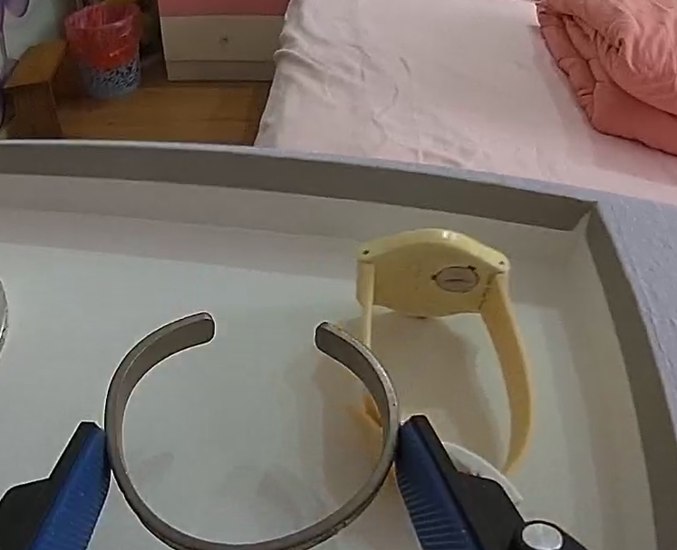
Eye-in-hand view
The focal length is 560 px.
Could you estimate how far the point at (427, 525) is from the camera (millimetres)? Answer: About 96 millimetres.
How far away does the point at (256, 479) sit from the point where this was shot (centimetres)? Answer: Somewhere near 14.7 centimetres.
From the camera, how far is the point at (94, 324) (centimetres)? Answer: Somewhere near 17.7 centimetres.
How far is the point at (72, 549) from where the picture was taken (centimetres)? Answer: I'd estimate 8.1 centimetres.
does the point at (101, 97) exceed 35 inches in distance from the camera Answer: Yep.
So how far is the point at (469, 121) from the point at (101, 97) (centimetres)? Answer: Estimated: 131.7 centimetres.
